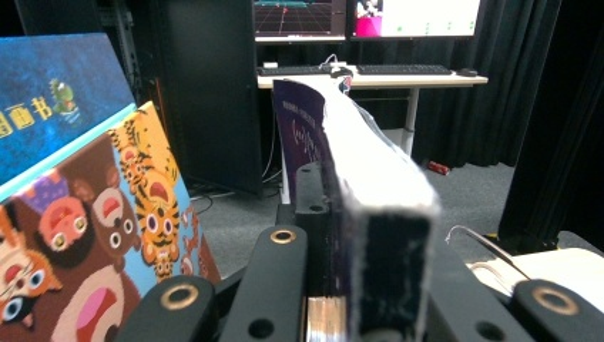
For this image, determine the depth of the spot at (453, 153). Measure in cm. Format: JSON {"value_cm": 221}
Is the spot at (183, 228) less than 20 centimetres out from the lens? Format: JSON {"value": true}
Distance of the spot at (264, 201) from the lens (cm)? Format: JSON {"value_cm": 184}
How far away does the spot at (527, 131) sit from the point where this was shot (cm)? Format: JSON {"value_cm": 118}
The spot at (264, 201) and the spot at (453, 153): distance (cm)? Format: JSON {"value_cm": 140}
